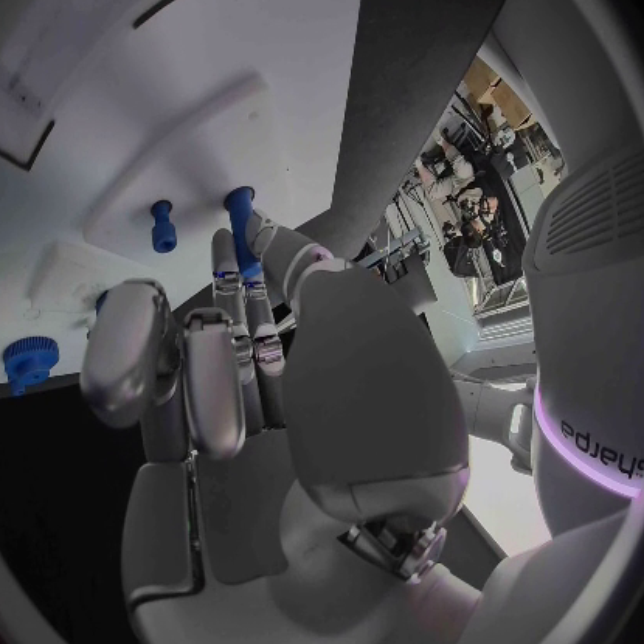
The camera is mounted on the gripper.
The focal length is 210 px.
Looking through the camera, the spot at pixel [365, 110] is about 5 in away.
From the look of it, the spot at pixel [166, 168] is 3 in from the camera.
The vector from the spot at pixel [320, 132] to the spot at pixel [166, 168] has a length of 4 in.
